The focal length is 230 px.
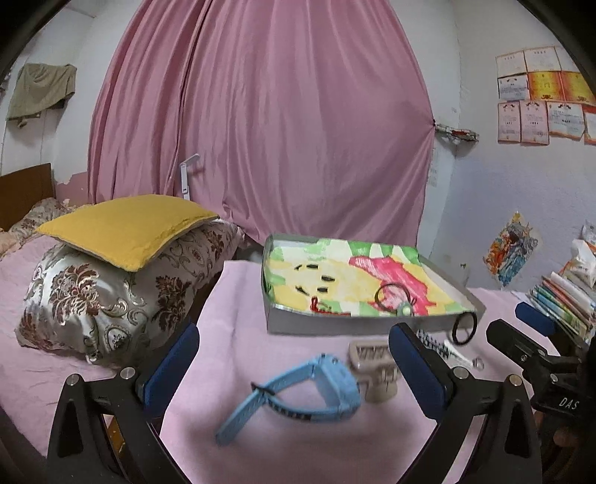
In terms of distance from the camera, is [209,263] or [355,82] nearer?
[209,263]

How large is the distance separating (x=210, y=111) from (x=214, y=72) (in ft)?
0.933

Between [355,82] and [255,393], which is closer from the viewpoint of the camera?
[255,393]

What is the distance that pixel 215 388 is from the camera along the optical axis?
159mm

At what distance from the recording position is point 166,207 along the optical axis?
0.617 m

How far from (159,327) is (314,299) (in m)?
0.391

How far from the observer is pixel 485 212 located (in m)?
0.978

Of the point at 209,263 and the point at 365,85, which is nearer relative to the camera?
the point at 209,263

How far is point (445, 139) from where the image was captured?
118.1cm

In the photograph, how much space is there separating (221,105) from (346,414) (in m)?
1.475

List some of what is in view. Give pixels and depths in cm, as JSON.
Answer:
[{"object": "blue watch", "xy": [316, 387], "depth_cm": 17.6}]

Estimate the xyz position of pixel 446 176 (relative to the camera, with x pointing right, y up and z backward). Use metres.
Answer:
(1.080, 0.592, -1.289)

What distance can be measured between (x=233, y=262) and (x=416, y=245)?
1.482 m

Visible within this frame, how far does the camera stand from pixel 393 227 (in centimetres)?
138.8

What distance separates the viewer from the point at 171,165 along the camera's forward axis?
1.167 metres

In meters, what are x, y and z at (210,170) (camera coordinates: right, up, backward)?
(-0.519, 0.549, -1.277)

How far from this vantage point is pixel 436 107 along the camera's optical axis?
1079 millimetres

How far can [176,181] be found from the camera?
1.230 meters
